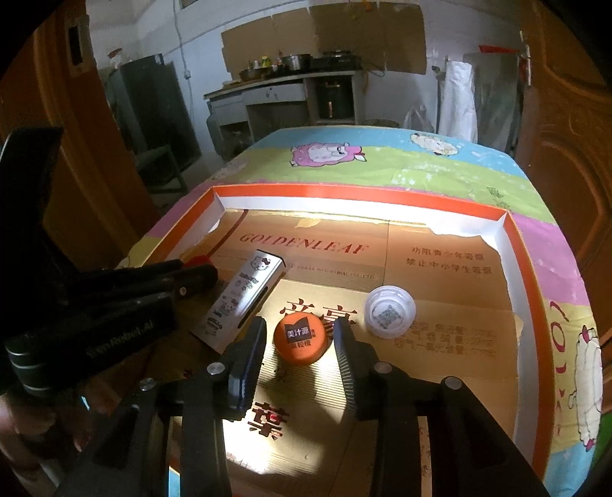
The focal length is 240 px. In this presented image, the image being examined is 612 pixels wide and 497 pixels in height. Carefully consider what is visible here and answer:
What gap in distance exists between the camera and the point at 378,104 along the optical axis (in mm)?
1520

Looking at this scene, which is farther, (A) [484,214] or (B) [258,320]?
(A) [484,214]

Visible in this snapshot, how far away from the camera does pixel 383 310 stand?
0.127 m

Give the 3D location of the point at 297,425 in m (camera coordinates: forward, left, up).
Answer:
(0.104, 0.002, -0.087)

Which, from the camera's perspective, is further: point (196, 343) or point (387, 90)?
point (387, 90)

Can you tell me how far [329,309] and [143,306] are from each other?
4.20 inches

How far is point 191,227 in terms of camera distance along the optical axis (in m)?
0.217

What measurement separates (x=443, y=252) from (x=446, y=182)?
0.138 meters

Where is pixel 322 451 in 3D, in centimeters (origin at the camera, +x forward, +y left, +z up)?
(9.3, -1.1, -9.8)

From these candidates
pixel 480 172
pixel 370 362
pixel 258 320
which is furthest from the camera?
pixel 480 172

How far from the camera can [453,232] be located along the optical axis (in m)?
0.176

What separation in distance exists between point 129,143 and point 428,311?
8.806 feet

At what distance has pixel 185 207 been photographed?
0.944ft

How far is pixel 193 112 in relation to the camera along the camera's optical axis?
213.0 cm

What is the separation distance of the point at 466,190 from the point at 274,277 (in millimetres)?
250

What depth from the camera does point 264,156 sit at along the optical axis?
0.372 m

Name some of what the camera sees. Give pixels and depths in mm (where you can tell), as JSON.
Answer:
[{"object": "tray", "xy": [526, 275]}, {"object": "white cap", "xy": [389, 312], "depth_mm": 125}]

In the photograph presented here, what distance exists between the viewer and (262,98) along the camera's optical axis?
138.4 cm
